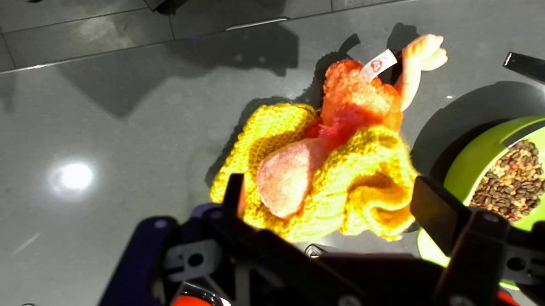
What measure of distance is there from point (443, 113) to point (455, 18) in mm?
101

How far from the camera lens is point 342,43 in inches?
12.99

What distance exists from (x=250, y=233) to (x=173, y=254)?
0.025 metres

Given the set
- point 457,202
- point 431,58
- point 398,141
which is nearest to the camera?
point 457,202

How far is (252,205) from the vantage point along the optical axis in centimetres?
33.4

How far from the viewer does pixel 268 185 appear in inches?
11.58

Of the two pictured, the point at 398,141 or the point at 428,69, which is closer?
the point at 398,141

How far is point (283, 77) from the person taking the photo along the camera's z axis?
0.336m

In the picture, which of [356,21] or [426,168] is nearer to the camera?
[356,21]

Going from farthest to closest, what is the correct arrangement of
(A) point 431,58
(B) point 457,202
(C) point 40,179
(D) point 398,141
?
(C) point 40,179 → (A) point 431,58 → (D) point 398,141 → (B) point 457,202

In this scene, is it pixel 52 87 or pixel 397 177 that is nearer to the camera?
pixel 397 177

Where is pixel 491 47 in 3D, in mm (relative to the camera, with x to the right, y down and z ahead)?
(238, -116, 341)

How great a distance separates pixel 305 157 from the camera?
292 millimetres

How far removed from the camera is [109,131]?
1.111 feet

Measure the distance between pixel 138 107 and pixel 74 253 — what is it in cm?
20.2

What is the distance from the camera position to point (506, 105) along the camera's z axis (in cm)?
36.1

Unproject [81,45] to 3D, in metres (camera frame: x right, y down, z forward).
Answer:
(-0.623, -0.352, 1.015)

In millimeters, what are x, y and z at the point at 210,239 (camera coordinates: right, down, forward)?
(-22, 30, 108)

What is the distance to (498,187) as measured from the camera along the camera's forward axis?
368mm

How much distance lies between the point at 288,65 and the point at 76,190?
0.908 ft

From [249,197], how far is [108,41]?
94.7 cm

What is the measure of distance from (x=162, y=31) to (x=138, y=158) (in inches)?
32.12

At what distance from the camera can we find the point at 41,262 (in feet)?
1.248
